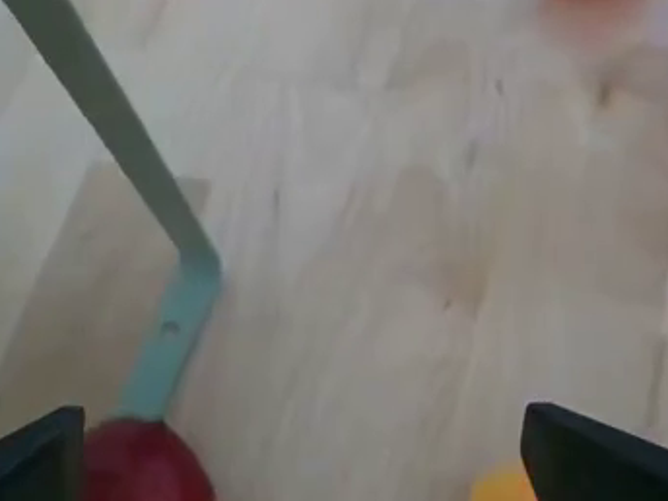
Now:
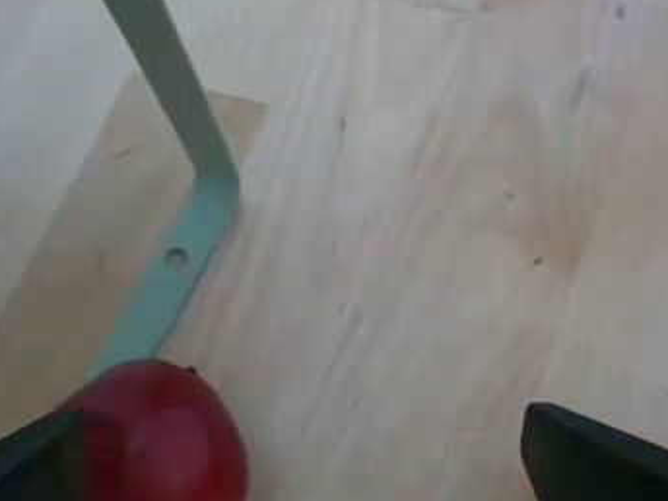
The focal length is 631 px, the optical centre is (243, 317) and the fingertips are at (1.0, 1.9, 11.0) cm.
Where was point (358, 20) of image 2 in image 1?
[282, 104]
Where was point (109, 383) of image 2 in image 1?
[100, 439]
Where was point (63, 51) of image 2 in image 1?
[29, 146]
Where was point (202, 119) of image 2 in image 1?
[177, 203]
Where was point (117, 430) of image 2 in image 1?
[105, 478]
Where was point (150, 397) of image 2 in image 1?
[132, 450]
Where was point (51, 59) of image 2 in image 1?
[19, 153]
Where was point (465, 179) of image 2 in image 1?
[384, 238]
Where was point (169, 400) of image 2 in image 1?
[148, 453]
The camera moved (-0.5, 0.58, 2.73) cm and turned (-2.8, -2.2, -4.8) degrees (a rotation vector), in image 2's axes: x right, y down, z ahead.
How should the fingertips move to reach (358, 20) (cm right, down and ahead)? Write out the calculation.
Same point in image 1: (282, 104)
Lens distortion: small
Corrected for the turn = (282, 104) rotated by (2.8, 2.2, 4.8) degrees = (327, 73)
Disparity in y = 73 − 20 = 53 px
Pixels from centre = 73 − 317 = -244 px
Depth = (focal length × move down − pixels from centre × move ahead) ÷ disparity = (631 × 0.58 − (-244) × 2.73) ÷ 53 = (365.98 − (-666.12)) ÷ 53 = 1032.1 ÷ 53 = 19.5 cm
Right of the camera = (x − centre x) × depth ÷ focal length = (358 − 243) × 19.5 ÷ 631 = 3.6 cm
Down from the camera = (y − centre y) × depth ÷ focal length = (20 − 317) × 19.5 ÷ 631 = -9.2 cm
Offset = (right, down, depth) − fingertips = (3.6, -9.2, 19.5) − (1.0, 1.9, 11.0) = (2.6, -11.1, 8.5) cm
Between the fingers? no
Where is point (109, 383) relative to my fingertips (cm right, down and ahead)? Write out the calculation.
Same point in image 1: (100, 439)
Lens distortion: small
Corrected for the turn = (100, 439) rotated by (2.8, 2.2, 4.8) degrees = (118, 395)
Disparity in y = 395 − 383 = 12 px
Pixels from centre = 395 − 317 = 78 px
Depth = (focal length × move down − pixels from centre × move ahead) ÷ disparity = (631 × 0.58 − 78 × 2.73) ÷ 12 = (365.98 − 212.94) ÷ 12 = 153.04 ÷ 12 = 12.8 cm
Right of the camera = (x − centre x) × depth ÷ focal length = (109 − 243) × 12.8 ÷ 631 = -2.7 cm
Down from the camera = (y − centre y) × depth ÷ focal length = (383 − 317) × 12.8 ÷ 631 = 1.3 cm
Offset = (right, down, depth) − fingertips = (-2.7, 1.3, 12.8) − (1.0, 1.9, 11.0) = (-3.7, -0.6, 1.8) cm
Between the fingers? no
